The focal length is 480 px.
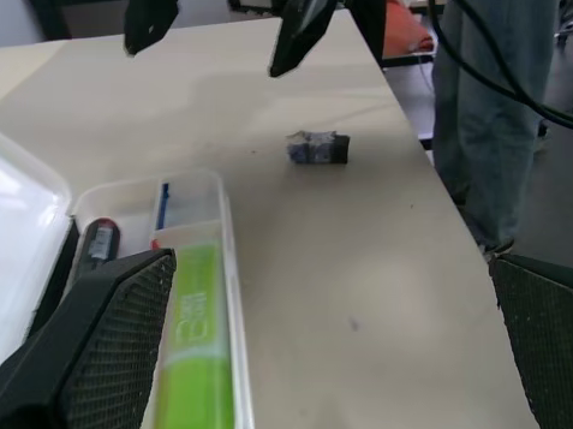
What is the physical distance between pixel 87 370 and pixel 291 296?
0.181 meters

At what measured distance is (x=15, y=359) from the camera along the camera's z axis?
62mm

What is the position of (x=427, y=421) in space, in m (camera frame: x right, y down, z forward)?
(0.054, 0.080, 0.176)

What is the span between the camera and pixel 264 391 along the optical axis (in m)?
0.195

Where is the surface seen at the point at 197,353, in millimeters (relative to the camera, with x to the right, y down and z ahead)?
(-39, 61, 206)

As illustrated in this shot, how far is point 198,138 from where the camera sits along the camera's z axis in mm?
404

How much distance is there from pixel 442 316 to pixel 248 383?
9.7 centimetres

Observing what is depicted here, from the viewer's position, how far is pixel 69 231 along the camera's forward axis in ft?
0.876

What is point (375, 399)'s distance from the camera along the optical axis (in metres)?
0.186

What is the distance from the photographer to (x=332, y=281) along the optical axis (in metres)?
0.246

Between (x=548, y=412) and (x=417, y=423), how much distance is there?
10.8 centimetres

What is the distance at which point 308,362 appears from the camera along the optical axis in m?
0.204

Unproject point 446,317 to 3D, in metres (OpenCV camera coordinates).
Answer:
(0.075, 0.049, 0.219)

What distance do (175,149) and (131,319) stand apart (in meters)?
0.325

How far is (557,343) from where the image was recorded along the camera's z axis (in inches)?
2.96

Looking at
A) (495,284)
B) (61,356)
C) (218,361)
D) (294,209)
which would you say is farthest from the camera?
(294,209)

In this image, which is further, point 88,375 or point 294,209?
point 294,209

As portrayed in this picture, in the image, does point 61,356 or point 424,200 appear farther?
point 424,200

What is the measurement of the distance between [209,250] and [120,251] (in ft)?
0.182

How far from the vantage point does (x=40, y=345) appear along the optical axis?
2.51 inches

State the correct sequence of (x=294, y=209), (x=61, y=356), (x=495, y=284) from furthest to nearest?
(x=294, y=209)
(x=495, y=284)
(x=61, y=356)

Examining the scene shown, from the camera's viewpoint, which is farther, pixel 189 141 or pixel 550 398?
pixel 189 141
